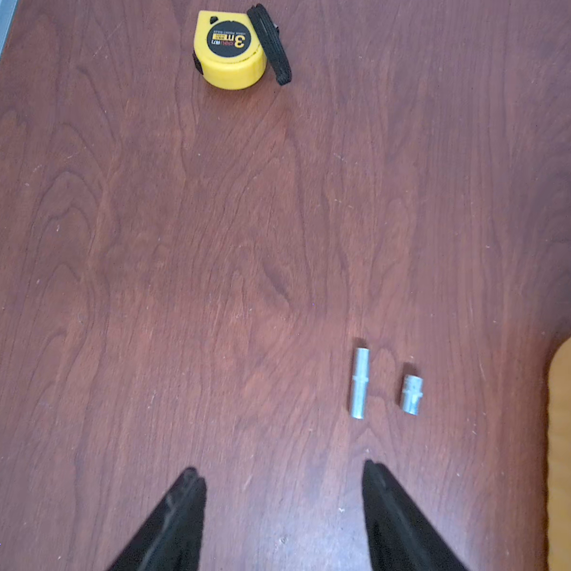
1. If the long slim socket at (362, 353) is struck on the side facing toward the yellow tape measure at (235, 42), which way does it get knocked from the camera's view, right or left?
right
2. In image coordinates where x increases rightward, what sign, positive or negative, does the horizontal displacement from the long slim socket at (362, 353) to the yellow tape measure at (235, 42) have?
negative
